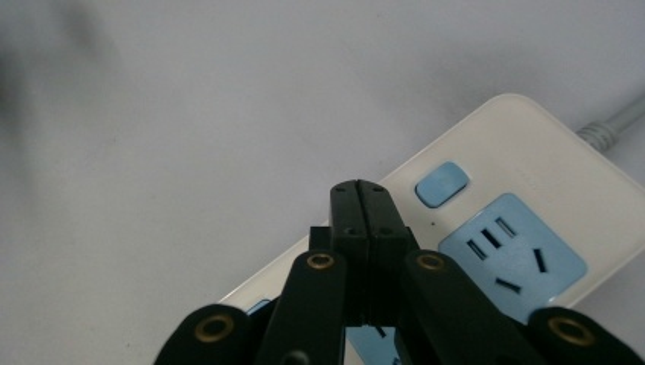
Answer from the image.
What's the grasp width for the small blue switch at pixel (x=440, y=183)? 11 millimeters.
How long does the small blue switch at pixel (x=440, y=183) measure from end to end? 19 millimeters.
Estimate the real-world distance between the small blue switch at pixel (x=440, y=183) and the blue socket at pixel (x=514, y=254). 34 millimeters.
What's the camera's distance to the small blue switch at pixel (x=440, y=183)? 123 millimeters.
